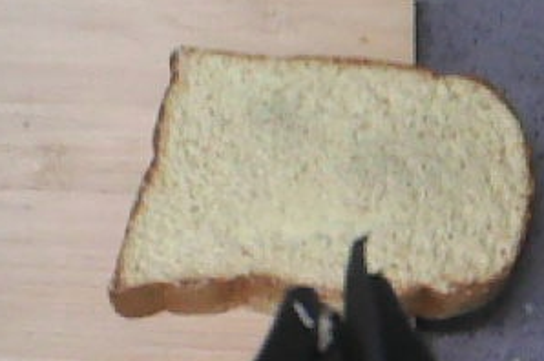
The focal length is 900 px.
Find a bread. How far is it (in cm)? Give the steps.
Location: (285, 155)
Opposite edges: (144, 180), (528, 209)
Span in pixels = √((528 − 144)² + (209 − 180)²) = 385 px
Physical span ≈ 13.9 cm
Depth = focal length × physical span / span in pixels = 900 × 13.9 / 385 = 32.5 cm
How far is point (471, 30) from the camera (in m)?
0.42
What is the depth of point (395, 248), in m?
0.31
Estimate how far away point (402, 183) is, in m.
0.33
